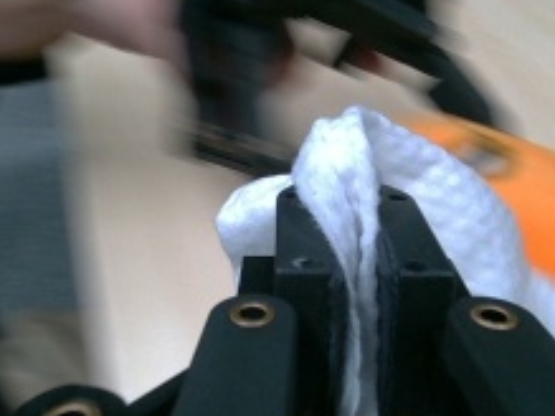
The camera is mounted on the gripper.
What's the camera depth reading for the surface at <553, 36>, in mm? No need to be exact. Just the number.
355

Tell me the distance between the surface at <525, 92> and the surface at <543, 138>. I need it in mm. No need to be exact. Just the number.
39

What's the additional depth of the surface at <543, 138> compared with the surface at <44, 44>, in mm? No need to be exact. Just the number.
44

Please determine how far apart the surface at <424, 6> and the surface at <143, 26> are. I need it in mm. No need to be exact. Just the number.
108

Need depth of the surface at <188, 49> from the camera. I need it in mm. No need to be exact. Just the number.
176

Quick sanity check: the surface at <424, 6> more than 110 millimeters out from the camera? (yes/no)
Yes.

